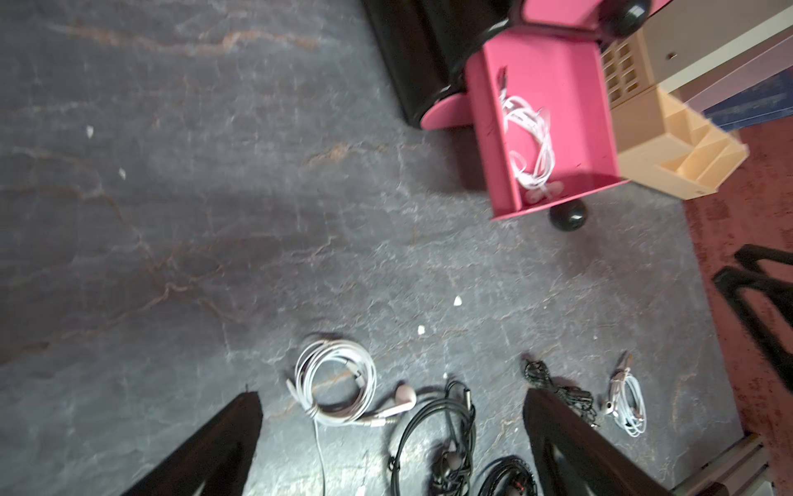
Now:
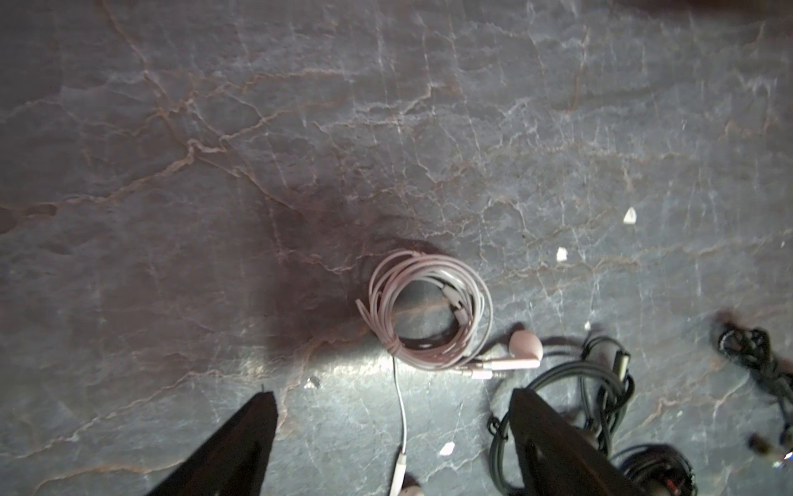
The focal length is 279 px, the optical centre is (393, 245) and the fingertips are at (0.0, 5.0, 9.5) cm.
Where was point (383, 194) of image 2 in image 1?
[302, 305]
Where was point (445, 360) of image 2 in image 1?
[351, 415]
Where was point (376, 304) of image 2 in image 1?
[300, 382]
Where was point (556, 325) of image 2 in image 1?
[425, 378]
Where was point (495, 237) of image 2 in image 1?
[378, 324]
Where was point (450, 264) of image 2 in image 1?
[350, 345]
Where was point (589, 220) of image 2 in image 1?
[434, 306]
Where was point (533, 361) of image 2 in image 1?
[409, 404]
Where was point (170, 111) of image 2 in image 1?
[154, 266]
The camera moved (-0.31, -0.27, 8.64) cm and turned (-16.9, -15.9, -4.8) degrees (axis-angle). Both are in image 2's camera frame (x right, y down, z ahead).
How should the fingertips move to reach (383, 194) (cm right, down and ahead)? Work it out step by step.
Match in image 1: (302, 305)
Lens distortion: small, but non-square pixels can throw off triangulation
Depth by eye ≈ 13.1 cm
Right of the camera ≈ -0.5 cm
Down from the camera ≈ -2.2 cm
From the fingertips = (right, down, depth) - fingertips = (-0.5, -2.2, 13.1) - (0.0, 5.0, 9.5) = (-0.5, -7.2, 3.6) cm
Between the fingers? no
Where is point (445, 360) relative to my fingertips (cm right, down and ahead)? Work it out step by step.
Match in image 1: (351, 415)
Lens distortion: small, but non-square pixels can throw off triangulation
Depth by eye ≈ 13.5 cm
Right of the camera ≈ 2.5 cm
Down from the camera ≈ 5.2 cm
From the fingertips = (right, down, depth) - fingertips = (2.5, 5.2, 13.5) - (0.0, 5.0, 9.5) = (2.5, 0.2, 4.0) cm
Between the fingers? no
